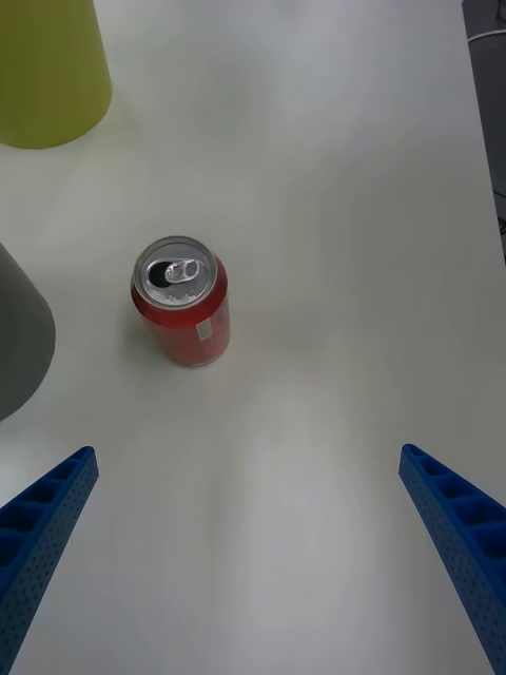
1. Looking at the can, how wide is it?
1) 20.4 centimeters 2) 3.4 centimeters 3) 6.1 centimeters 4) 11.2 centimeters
3)
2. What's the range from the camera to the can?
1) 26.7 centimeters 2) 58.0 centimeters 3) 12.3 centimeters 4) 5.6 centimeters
1)
